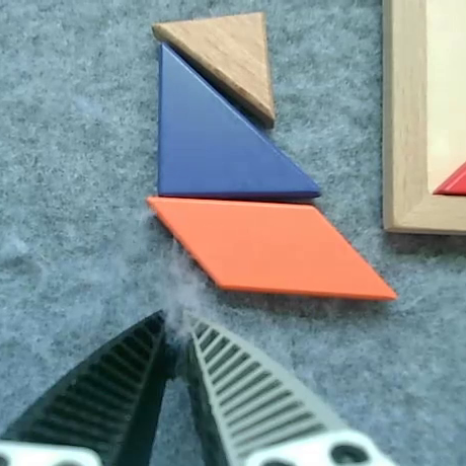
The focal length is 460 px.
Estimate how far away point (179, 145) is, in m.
0.131
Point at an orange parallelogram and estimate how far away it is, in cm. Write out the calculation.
Position in the image: (272, 248)
Opposite edges: (268, 292), (274, 203)
Size in pixels = √((274 - 268)² + (292 - 203)²) = 89 px
Real size ≈ 2.5 cm
Depth = focal length · real size / size in pixels = 460 · 2.5 / 89 = 12.9 cm
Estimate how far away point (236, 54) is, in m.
0.133
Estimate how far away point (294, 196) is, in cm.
12.9
